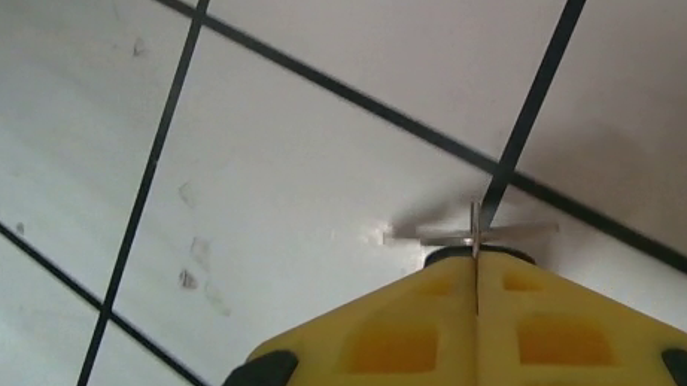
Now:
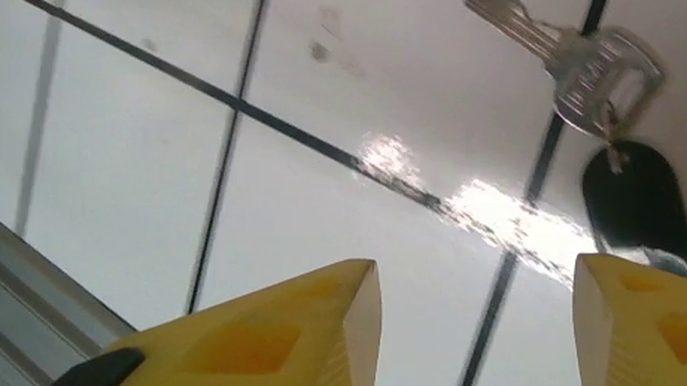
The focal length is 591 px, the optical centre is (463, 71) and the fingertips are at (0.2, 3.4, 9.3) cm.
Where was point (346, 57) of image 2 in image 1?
[212, 290]
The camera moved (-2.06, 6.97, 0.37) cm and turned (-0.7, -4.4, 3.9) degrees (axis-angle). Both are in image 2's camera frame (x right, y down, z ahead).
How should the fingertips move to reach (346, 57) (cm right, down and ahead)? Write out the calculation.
In image 1: (212, 290)
Lens distortion: small
Without the rotation = (212, 290) rotated by (0.7, 4.4, -3.9) degrees = (279, 290)
Disparity in y = 290 − 57 = 233 px
Pixels from centre = 290 − 71 = 219 px
Depth = (focal length × move down − pixels from centre × move ahead) / disparity = (591 × 6.97 − 219 × 0.37) / 233 = (4119.27 − 81.03) / 233 = 4038.24 / 233 = 17.3 cm
Right of the camera = (x − centre x) × depth / focal length = (346 − 463) × 17.3 / 591 = -3.4 cm
Down from the camera = (y − centre y) × depth / focal length = (57 − 71) × 17.3 / 591 = -0.4 cm
Offset = (right, down, depth) − fingertips = (-3.4, -0.4, 17.3) − (0.2, 3.4, 9.3) = (-3.6, -3.8, 8.0) cm
If I closed now, would that point be between the fingertips? no
